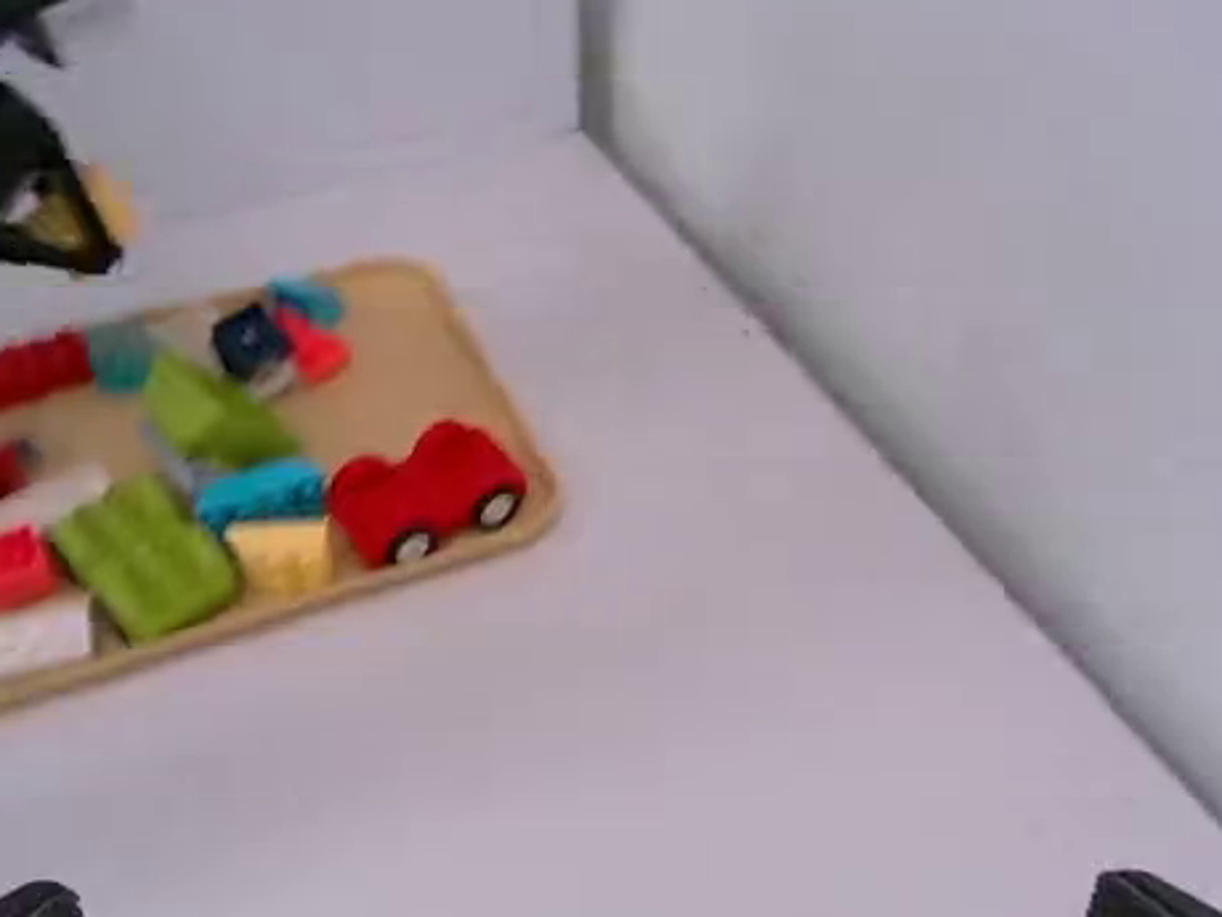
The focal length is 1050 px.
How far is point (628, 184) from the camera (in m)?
0.780
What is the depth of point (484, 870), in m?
0.419
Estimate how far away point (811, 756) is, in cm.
45.4
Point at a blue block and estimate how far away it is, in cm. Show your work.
Location: (317, 301)
Edges: (280, 279), (344, 318)
Size in the image = √((344 − 280)² + (318 − 279)²) = 75 px
Real size ≈ 4.4 cm
Depth = focal length × real size ÷ size in the image = 1050 × 4.4 ÷ 75 = 61.6 cm
